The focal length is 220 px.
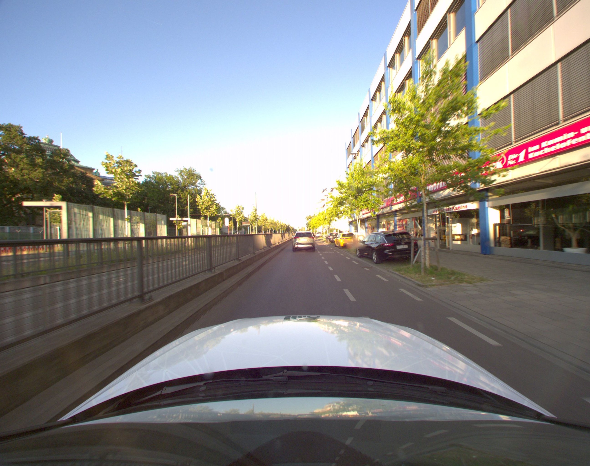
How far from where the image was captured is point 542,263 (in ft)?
24.3

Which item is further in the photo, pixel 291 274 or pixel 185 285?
pixel 291 274

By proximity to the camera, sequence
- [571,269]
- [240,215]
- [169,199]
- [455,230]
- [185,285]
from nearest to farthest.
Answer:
[185,285] → [571,269] → [455,230] → [240,215] → [169,199]

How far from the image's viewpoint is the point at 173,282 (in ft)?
13.6

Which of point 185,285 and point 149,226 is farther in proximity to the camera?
point 149,226

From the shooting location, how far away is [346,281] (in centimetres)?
678

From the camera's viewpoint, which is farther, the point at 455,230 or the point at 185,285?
the point at 455,230

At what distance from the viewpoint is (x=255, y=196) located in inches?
1782

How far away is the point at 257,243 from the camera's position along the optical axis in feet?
39.0

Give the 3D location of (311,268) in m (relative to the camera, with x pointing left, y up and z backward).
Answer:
(-0.54, -1.54, -9.48)

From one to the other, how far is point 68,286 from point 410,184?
7926 millimetres

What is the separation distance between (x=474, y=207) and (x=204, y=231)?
22.9 metres

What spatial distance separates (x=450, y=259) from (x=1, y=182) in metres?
61.3

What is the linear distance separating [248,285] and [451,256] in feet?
30.9

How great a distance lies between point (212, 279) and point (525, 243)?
20.6 m

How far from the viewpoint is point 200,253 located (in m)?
5.38

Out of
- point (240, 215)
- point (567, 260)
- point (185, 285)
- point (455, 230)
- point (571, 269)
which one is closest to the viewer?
point (185, 285)

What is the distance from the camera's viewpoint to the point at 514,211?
16609 millimetres

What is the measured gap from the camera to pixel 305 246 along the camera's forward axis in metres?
16.8

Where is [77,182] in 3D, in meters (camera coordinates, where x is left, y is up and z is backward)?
(45.30, 9.83, -45.03)

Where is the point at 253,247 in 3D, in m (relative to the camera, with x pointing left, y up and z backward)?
(2.24, -0.75, -10.85)

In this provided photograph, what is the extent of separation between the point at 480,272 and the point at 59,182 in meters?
63.9

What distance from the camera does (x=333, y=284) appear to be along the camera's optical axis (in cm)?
657
